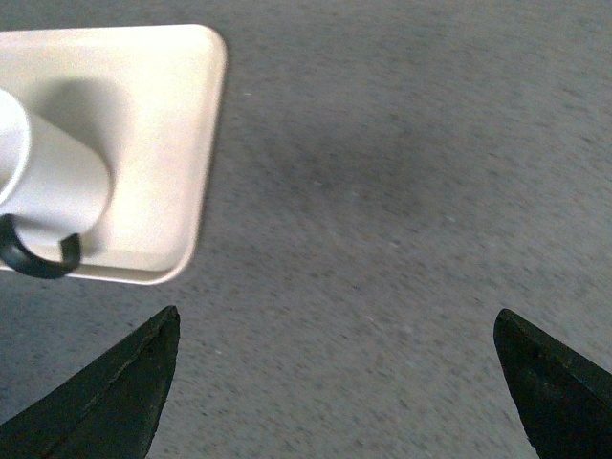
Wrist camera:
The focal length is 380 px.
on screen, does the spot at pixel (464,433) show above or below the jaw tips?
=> Below
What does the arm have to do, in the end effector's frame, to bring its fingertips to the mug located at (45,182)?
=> 17.6 cm left; 2.3 cm down; 15.0 cm forward
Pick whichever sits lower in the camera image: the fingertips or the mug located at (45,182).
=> The fingertips
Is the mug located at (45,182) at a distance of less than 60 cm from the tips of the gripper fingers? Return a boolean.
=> True
